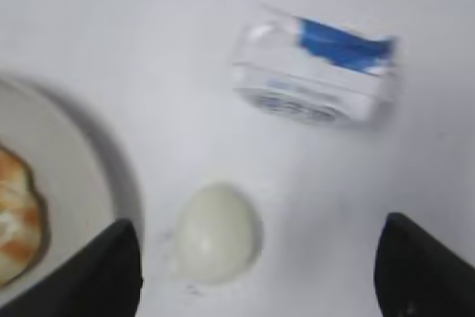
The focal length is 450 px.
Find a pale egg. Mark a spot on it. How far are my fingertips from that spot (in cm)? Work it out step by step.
Where the fingertips would meet: pixel (259, 254), depth ≈ 12.1 cm
Pale egg: pixel (215, 232), depth ≈ 25.6 cm
Forward = object depth - fingertip depth = 25.6 - 12.1 = 13.5 cm
Right of the fingertips ≈ -2.6 cm
Down from the fingertips ≈ 1.6 cm
Distance = sqrt(forward^2 + right^2 + down^2) = sqrt(13.5^2 + (-2.6)^2 + 1.6^2) = 13.8 cm
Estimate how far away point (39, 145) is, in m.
0.286
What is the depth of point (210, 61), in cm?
28.3
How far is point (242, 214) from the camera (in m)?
0.272
